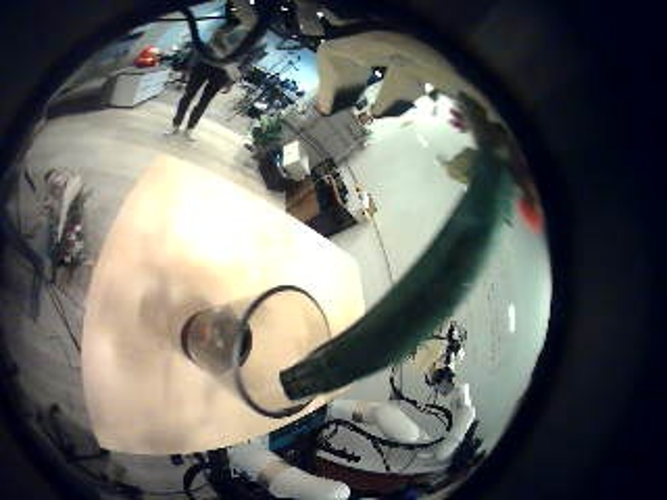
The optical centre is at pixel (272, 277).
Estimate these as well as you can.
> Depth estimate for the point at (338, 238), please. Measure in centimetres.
172.2 cm
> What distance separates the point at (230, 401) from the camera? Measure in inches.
11.3 in
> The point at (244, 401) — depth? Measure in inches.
3.5 in
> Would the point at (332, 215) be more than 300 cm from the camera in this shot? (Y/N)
N
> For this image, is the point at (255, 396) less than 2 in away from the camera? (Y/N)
N
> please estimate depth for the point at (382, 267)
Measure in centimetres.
126.7 cm
